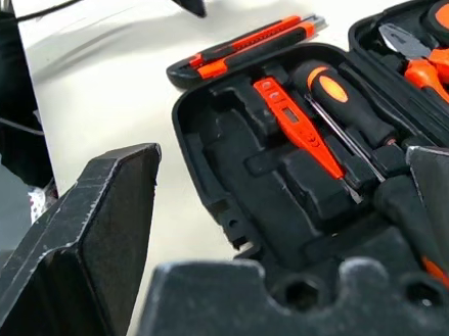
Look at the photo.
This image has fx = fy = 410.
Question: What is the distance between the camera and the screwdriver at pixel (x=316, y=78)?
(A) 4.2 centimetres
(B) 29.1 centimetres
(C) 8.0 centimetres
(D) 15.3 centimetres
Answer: B

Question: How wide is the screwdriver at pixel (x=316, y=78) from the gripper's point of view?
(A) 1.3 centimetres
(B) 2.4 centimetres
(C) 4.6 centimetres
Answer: B

